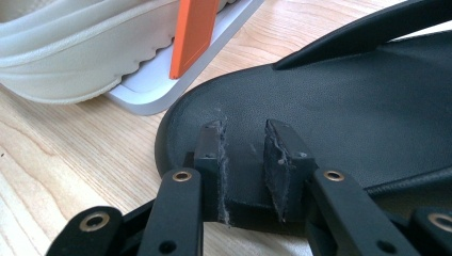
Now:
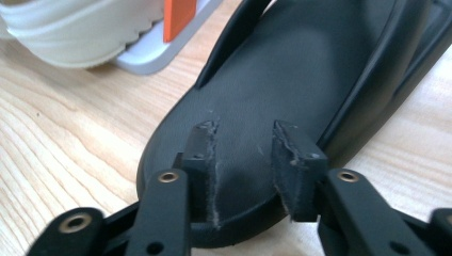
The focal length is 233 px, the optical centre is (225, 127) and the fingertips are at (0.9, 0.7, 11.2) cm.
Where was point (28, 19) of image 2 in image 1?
out of view
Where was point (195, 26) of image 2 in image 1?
[207, 59]
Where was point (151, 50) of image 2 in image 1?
[153, 86]
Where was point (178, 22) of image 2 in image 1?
[189, 56]
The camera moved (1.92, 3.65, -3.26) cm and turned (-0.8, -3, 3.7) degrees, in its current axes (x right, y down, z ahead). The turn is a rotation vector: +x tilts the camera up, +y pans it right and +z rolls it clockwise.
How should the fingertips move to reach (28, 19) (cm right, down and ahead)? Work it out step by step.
Match in image 1: out of view, so can't triangulate
Estimated depth ≈ 15.1 cm
Right of the camera ≈ -12.9 cm
Down from the camera ≈ -7.1 cm
From the fingertips = (right, down, depth) - fingertips = (-12.9, -7.1, 15.1) - (0.9, 0.7, 11.2) = (-13.8, -7.8, 3.9) cm
Would the fingertips close on that exact spot? no
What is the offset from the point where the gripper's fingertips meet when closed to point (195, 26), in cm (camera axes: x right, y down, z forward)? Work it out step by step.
Match in image 1: (207, 59)
Lens distortion: small
With the camera's turn undone = (207, 59) rotated by (0.8, 3, -3.7) degrees = (215, 57)
Shift in y = 57 - 26 = 31 px
Pixels from centre = 57 - 127 = -70 px
Depth = (focal length · move down - pixels from centre · move ahead) / shift = (233 · 3.65 - (-70) · (-3.26)) / 31 = (850.45 - 228.2) / 31 = 622.25 / 31 = 20.1 cm
Right of the camera = (x - centre x) · depth / focal length = (195 - 225) · 20.1 / 233 = -2.6 cm
Down from the camera = (y - centre y) · depth / focal length = (26 - 127) · 20.1 / 233 = -8.7 cm
From the fingertips = (right, down, depth) - fingertips = (-2.6, -8.7, 20.1) - (0.9, 0.7, 11.2) = (-3.5, -9.4, 8.9) cm
Would the fingertips close on that exact spot? no
